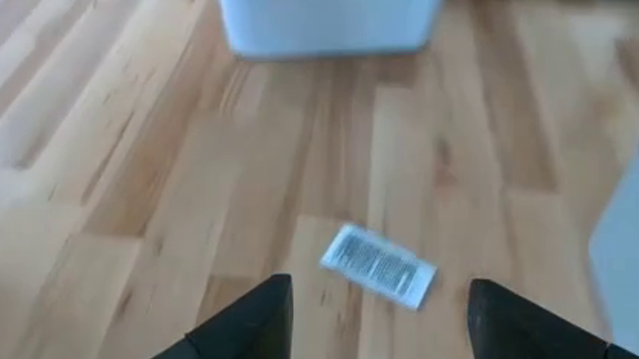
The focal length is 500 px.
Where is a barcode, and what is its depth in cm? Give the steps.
Position in the image: (378, 264)
Opposite edges: (338, 247), (412, 282)
Size in pixels = sqrt((412 - 338)^2 + (282 - 247)^2) = 82 px
Physical size: about 4.8 cm
Depth = focal length * physical size / size in pixels = 500 * 4.8 / 82 = 29.3 cm
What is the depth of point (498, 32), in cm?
46.8
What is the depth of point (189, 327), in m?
0.263
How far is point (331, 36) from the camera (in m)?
0.412
